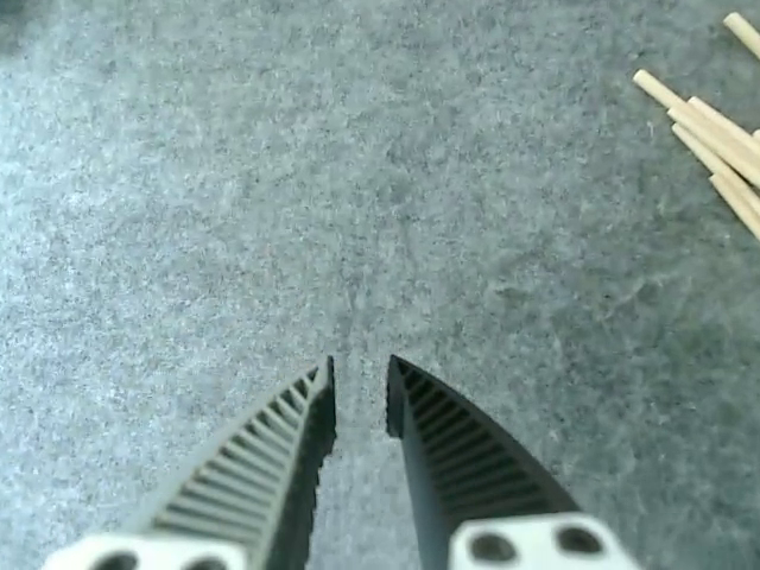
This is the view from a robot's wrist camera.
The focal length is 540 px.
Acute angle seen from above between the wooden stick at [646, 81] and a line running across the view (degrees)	52
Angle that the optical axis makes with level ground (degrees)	73
